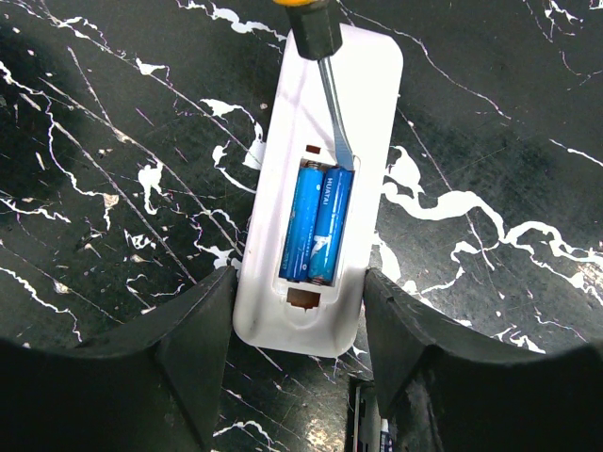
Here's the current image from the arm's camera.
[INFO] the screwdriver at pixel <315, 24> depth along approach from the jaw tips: 23 millimetres
